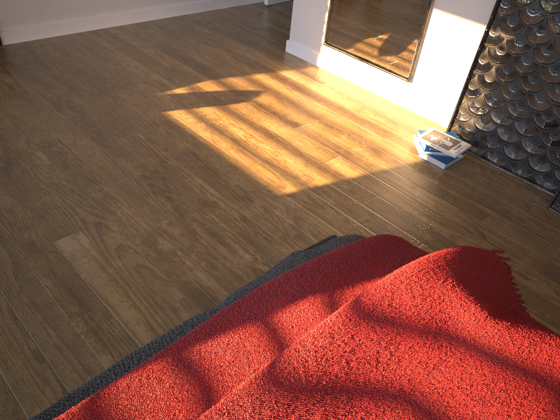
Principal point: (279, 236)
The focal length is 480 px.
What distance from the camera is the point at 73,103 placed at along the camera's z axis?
2.58 m

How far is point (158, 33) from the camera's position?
11.4 feet

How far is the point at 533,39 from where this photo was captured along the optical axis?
2.18 m

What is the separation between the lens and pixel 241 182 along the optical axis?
218 centimetres

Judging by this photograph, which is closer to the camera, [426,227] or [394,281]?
[394,281]

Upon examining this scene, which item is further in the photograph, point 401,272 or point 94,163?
point 94,163

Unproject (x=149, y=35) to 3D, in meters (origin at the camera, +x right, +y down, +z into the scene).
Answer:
(-0.93, -1.42, 3.43)

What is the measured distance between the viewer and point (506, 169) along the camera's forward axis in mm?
2470

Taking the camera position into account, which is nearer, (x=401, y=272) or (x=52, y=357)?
(x=401, y=272)

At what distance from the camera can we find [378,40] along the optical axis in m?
2.87

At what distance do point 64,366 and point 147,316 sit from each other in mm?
281

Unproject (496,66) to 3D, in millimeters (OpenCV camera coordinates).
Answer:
(1042, -817, 2332)

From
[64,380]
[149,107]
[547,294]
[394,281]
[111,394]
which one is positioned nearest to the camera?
[111,394]

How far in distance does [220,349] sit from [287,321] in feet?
0.45

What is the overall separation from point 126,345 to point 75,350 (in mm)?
146

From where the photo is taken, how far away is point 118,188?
2.06 m

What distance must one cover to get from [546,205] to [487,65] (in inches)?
28.7

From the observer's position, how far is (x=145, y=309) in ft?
5.19

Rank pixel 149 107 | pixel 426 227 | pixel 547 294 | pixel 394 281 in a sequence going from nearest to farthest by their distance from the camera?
pixel 394 281 < pixel 547 294 < pixel 426 227 < pixel 149 107

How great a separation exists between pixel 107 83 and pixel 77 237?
4.44 ft

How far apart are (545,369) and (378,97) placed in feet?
7.94

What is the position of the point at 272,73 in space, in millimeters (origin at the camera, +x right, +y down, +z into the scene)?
(-51, -1061, 3139)

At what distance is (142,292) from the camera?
5.37ft
